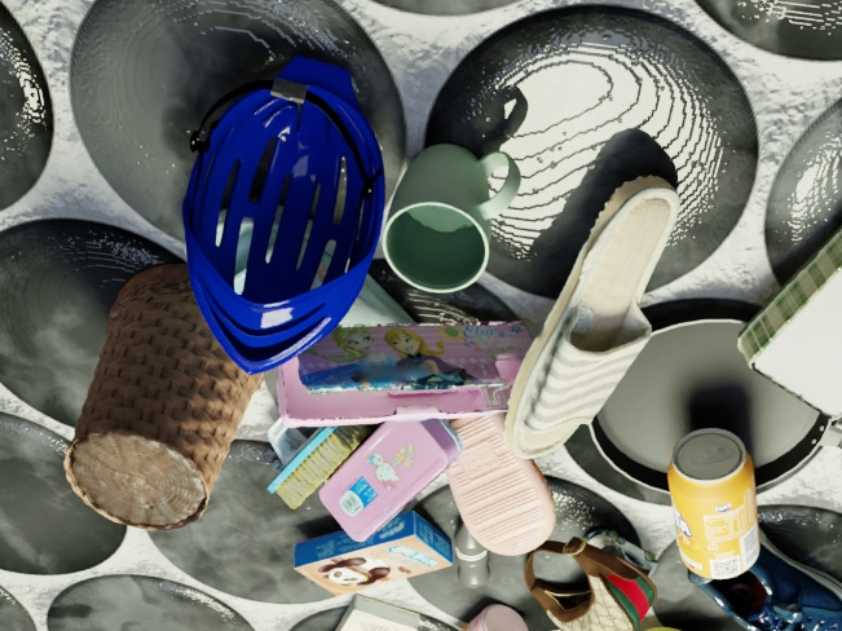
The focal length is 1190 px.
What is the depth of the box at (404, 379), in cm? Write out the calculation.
Opposite edges: (278, 379), (519, 368)
Physical size across the line of sight ≈ 20.6 cm
Size in the image = √((519 - 278)² + (379 - 368)²) = 241 px
Depth = focal length × physical size / size in the image = 1190 × 20.6 / 241 = 101.7 cm
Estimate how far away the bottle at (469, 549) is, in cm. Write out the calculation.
Opposite edges: (458, 518), (471, 589)
Physical size across the line of sight ≈ 7.8 cm
Size in the image = √((471 - 458)² + (589 - 518)²) = 72 px
Depth = focal length × physical size / size in the image = 1190 × 7.8 / 72 = 128.9 cm
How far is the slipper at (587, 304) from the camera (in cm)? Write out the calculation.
Opposite edges: (671, 184), (524, 459)
Physical size across the line of sight ≈ 26.3 cm
Size in the image = √((671 - 524)² + (459 - 184)²) = 312 px
Depth = focal length × physical size / size in the image = 1190 × 26.3 / 312 = 100.3 cm
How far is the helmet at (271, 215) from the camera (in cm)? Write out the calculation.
Opposite edges: (287, 61), (287, 360)
Physical size across the line of sight ≈ 22.0 cm
Size in the image = 360 - 61 = 299 px
Depth = focal length × physical size / size in the image = 1190 × 22.0 / 299 = 87.6 cm
